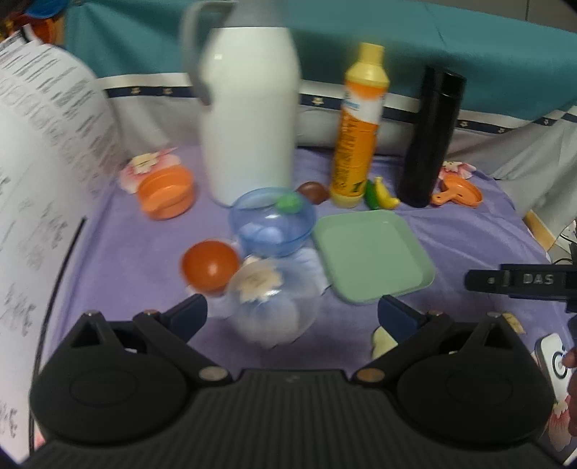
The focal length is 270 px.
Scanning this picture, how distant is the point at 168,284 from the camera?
286 mm

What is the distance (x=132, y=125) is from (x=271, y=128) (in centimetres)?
34.3

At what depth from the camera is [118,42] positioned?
34.5 cm

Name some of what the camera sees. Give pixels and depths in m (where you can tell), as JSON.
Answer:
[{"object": "orange bowl", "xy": [211, 267], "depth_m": 0.292}, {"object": "blue bowl", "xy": [272, 224], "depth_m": 0.371}, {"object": "green plate", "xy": [371, 253], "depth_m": 0.339}, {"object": "clear bowl", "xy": [274, 310]}]

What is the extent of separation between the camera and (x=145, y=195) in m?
0.379

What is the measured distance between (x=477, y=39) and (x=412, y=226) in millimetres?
334

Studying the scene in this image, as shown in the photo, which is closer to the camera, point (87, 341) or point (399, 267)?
point (87, 341)

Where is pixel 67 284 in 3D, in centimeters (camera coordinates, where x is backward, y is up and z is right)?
(-26.1, -7.1, -29.9)

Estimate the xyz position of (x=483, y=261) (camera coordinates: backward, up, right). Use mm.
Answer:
(-331, -47, 295)

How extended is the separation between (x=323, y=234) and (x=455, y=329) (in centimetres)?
28.2

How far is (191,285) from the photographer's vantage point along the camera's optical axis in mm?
257

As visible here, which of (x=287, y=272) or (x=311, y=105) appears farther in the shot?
(x=311, y=105)

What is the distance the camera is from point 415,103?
0.384 meters

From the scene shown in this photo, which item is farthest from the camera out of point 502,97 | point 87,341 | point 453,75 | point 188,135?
point 188,135

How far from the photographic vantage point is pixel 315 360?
235mm

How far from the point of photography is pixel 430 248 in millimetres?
350

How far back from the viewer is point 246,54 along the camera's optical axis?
25.2 centimetres

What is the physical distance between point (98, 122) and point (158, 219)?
24.0 cm
